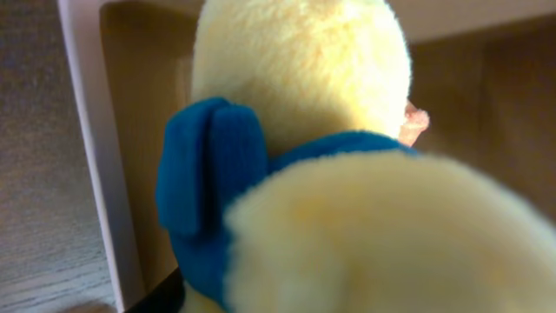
Find the distance between pixel x=43, y=116 and the camera. [cm] A rough figure will do. Tell me briefly. Looks like 15cm.
Let me know the depth of pixel x=49, y=152. [cm] A rough figure will do. Answer in a sentence. It's 16cm away.
Based on this photo, what's the distance between pixel x=49, y=152 and pixel x=43, y=116? [cm] A rough figure will do. Tell me briefly. roughly 2cm
Pixel x=27, y=161 — depth? [cm] A rough figure will do. Answer in a sentence. The depth is 16cm.
please estimate depth for pixel x=23, y=137
[cm] A rough figure will do. Answer in a sentence. Its depth is about 16cm.
Please report the distance between the lens and pixel x=62, y=206. [cm] A rough figure will do. Answer in a sentence. I'd estimate 16cm.
I want to know how far pixel x=40, y=296 is from the camera. [cm] A rough figure will do. Answer in a sentence. Pixel x=40, y=296 sits about 17cm away.
9.8cm — is pixel x=428, y=98 closer than that to the camera? Answer yes or no. No
